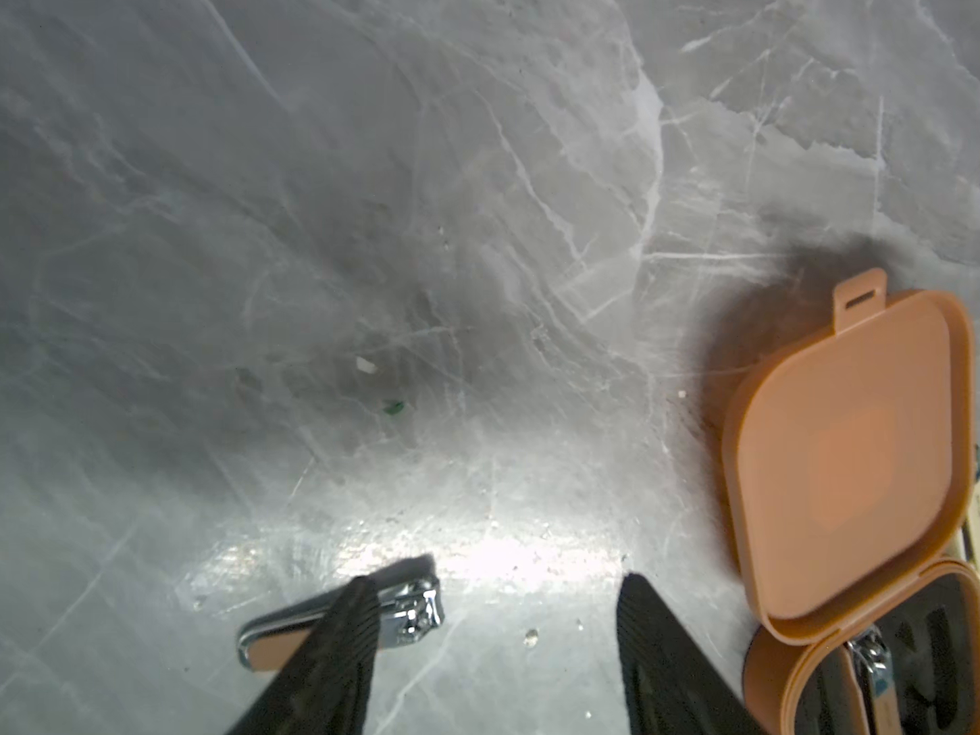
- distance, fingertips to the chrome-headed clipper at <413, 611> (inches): 2.4
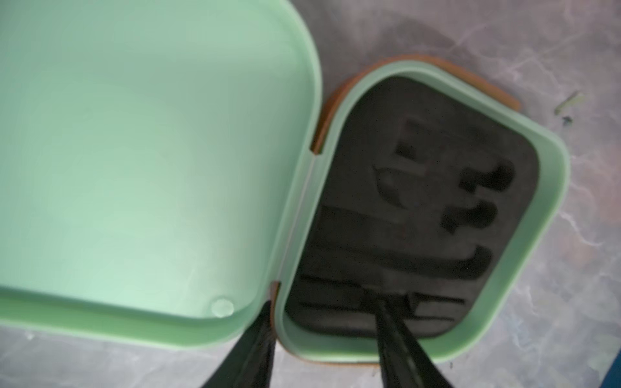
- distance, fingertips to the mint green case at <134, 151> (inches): 3.5
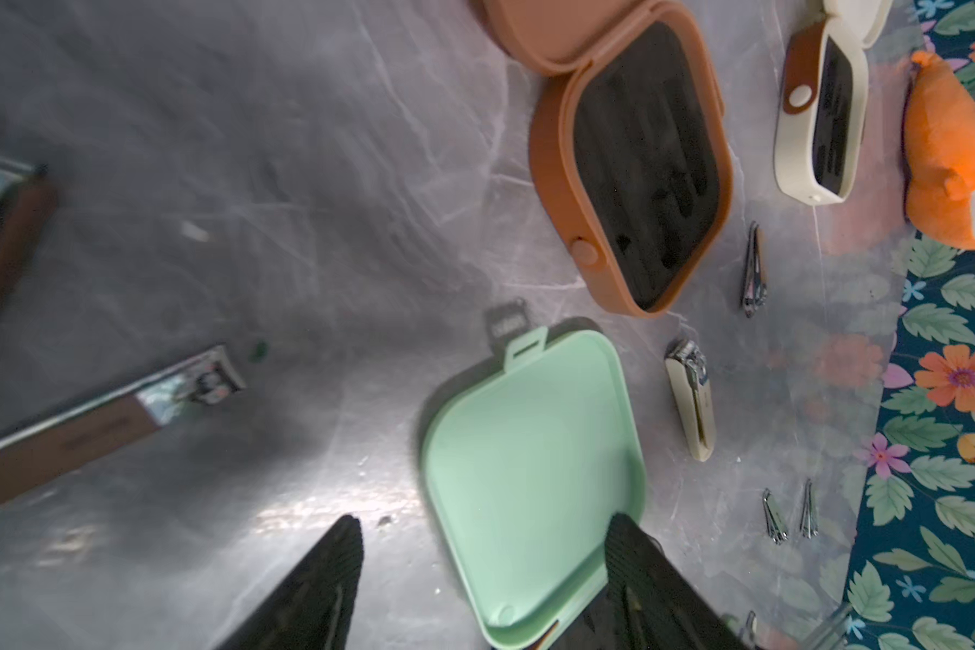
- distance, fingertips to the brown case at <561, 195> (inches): 4.4
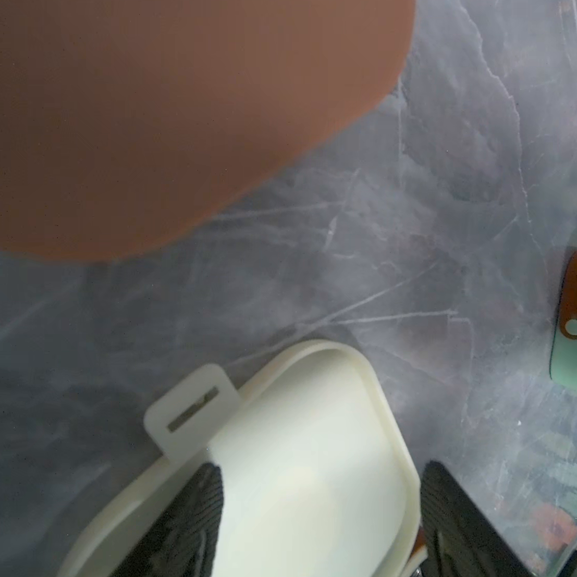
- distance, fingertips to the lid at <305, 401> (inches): 1.0
